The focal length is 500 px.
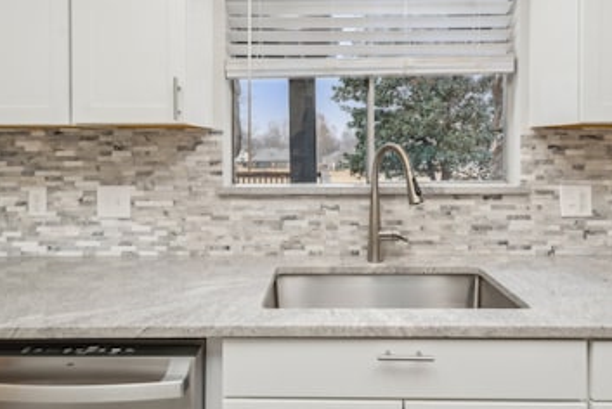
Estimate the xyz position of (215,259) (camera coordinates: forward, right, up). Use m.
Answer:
(1.94, -0.34, -0.20)

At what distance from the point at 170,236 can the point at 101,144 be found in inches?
17.4

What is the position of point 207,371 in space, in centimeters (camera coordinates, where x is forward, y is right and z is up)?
(135, -25, -42)

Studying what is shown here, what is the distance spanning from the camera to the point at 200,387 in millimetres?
1341

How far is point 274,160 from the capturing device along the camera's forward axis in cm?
206

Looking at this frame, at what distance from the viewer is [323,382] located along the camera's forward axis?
129 centimetres

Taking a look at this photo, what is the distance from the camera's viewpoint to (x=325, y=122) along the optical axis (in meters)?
2.04

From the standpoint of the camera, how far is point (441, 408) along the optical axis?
1.27 metres

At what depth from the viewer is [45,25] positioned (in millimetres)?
1559

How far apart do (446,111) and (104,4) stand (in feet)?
4.36

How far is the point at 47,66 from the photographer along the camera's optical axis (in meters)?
1.58

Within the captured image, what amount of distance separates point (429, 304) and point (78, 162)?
4.66 ft

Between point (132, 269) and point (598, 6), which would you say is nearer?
point (598, 6)

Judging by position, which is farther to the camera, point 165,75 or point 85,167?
point 85,167

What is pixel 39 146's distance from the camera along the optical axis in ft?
6.38

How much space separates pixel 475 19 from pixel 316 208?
3.24 feet

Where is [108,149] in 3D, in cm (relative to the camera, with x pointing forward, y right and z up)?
(194, -76, 22)

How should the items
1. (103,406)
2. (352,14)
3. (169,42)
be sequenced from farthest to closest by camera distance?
1. (352,14)
2. (169,42)
3. (103,406)

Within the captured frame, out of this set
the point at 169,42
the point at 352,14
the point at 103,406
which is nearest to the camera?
the point at 103,406

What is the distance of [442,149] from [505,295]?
0.68 meters

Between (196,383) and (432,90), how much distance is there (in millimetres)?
1381

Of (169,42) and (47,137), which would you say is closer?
(169,42)

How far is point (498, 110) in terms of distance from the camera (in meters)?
2.00
